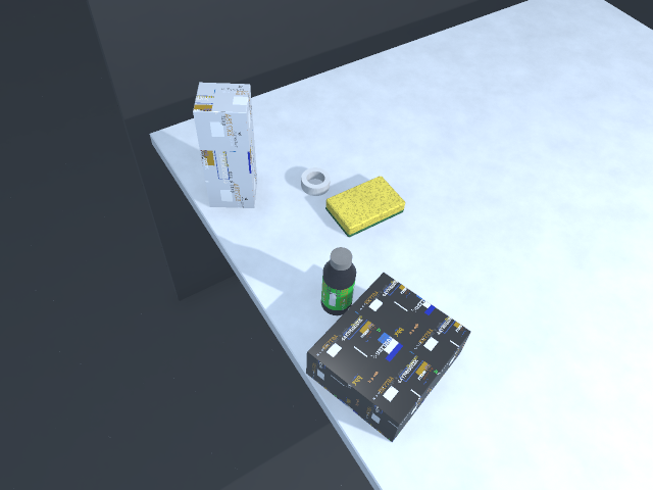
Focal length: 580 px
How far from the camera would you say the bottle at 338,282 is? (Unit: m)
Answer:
about 0.79 m
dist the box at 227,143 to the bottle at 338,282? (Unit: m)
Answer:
about 0.27 m
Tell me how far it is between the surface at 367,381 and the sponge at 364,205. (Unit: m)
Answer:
about 0.33 m
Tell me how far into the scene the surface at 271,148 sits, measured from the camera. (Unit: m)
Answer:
about 1.07 m
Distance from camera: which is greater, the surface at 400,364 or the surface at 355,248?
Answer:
the surface at 355,248
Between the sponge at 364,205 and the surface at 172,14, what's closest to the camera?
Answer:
the sponge at 364,205
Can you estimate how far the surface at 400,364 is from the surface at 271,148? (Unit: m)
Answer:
about 0.51 m
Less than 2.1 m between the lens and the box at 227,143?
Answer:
yes
